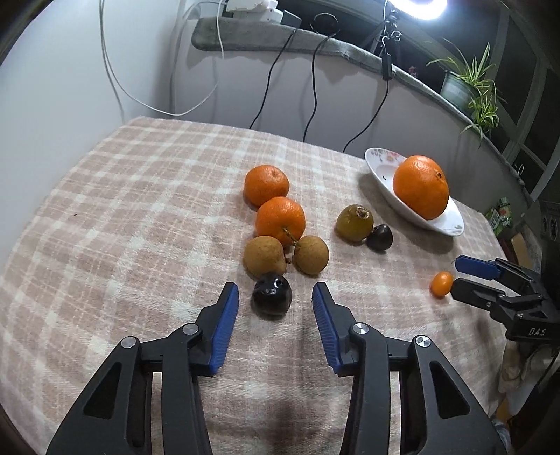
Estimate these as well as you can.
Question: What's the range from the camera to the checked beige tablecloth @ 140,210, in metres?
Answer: 0.154

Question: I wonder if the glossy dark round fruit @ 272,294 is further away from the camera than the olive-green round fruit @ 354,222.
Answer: no

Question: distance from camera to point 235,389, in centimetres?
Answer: 9.0

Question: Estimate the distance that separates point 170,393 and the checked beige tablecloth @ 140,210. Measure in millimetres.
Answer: 152

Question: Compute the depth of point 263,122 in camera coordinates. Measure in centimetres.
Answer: 45.4

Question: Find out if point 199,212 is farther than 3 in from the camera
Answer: yes

